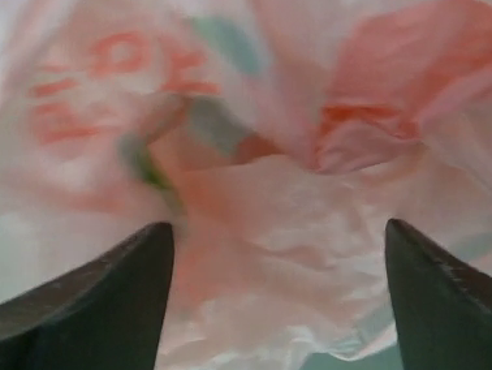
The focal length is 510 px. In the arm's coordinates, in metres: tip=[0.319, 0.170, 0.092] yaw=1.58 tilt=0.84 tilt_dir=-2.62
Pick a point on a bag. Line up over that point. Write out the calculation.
Bag: at (395, 80)
Spot straight below the gripper: (329, 203)
Gap right in the picture ≈ 0.019 m
Gap up in the picture ≈ 0.044 m
Picture right, in the arm's axes = (cos(yaw), sin(yaw)) = (cos(1.58), sin(1.58)) = (-0.009, 1.000)
Picture up, in the arm's axes = (-sin(yaw), cos(yaw)) = (-1.000, -0.009)
Move = gap right · picture right + gap up · picture up = 0.019 · (-0.009, 1.000) + 0.044 · (-1.000, -0.009) = (-0.044, 0.019) m
Target = tip + move = (0.319, 0.170) + (-0.044, 0.019) = (0.275, 0.189) m
Length of the move = √((-0.044)² + 0.019²) = 0.048 m
Lined up already (within 0.02 m)? 0.048 ≥ 0.02, so no
